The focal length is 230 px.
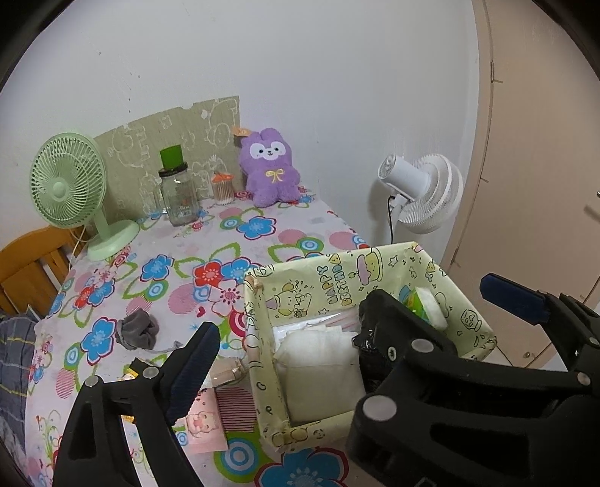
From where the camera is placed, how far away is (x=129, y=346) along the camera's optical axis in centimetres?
22.7

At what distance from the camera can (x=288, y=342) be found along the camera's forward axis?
201 millimetres

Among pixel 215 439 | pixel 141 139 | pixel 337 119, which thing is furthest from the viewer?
pixel 337 119

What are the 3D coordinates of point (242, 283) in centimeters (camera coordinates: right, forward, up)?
(-8.9, 34.8, -6.0)

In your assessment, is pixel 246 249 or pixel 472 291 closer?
pixel 246 249

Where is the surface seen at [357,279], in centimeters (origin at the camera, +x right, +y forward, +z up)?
(6.4, 25.2, -4.0)

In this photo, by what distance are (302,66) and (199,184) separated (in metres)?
0.459

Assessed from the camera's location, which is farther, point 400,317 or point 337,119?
point 337,119

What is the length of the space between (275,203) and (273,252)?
0.688 ft

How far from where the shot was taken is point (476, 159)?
0.854 meters

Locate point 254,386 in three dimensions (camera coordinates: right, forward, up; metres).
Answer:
(-0.029, 0.126, -0.090)

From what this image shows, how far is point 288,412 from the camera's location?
0.166 meters

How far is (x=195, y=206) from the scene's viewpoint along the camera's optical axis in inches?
20.50

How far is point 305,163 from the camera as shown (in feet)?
2.323

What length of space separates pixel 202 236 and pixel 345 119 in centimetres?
55.7

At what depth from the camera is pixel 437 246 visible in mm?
1181

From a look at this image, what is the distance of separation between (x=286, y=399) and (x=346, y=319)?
115 mm

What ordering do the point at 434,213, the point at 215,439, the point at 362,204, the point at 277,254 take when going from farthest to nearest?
the point at 362,204 → the point at 434,213 → the point at 277,254 → the point at 215,439

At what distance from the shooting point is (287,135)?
0.638 meters

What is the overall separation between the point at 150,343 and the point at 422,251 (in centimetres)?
35.8

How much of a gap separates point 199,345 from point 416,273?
239mm

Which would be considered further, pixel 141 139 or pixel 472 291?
pixel 472 291

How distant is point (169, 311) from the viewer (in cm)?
29.9
